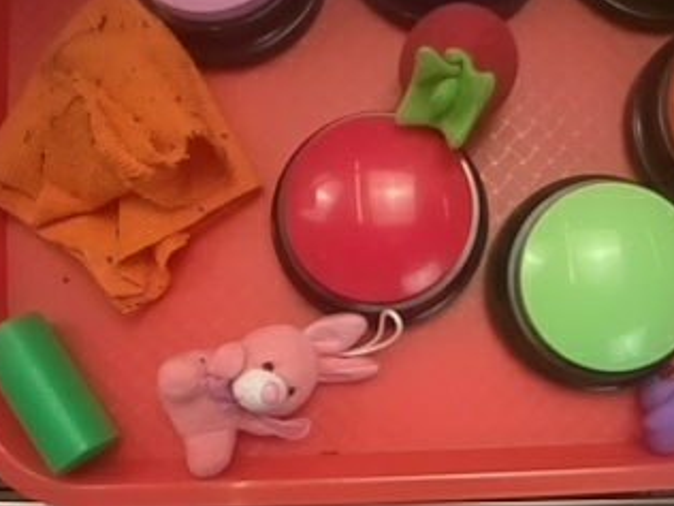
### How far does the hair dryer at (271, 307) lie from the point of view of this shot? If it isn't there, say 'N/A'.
N/A

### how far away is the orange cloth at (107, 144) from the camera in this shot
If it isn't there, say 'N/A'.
25.6 cm.

